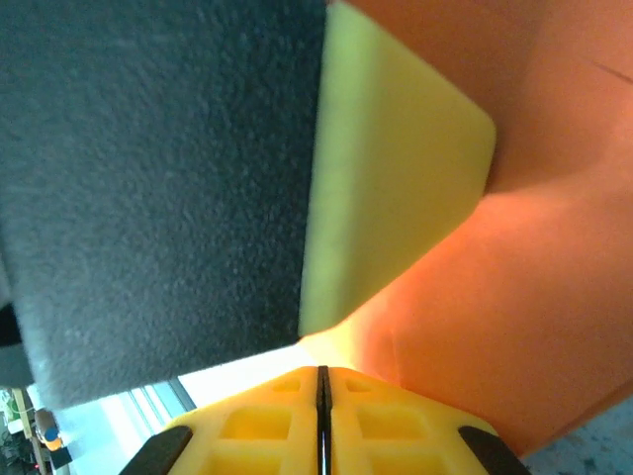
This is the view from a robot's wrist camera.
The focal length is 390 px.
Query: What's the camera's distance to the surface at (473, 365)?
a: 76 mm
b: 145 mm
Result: a: 76 mm
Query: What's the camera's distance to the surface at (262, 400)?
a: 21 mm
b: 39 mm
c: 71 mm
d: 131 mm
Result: c: 71 mm
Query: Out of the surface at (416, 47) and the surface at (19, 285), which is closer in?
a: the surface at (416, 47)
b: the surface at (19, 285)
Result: b: the surface at (19, 285)
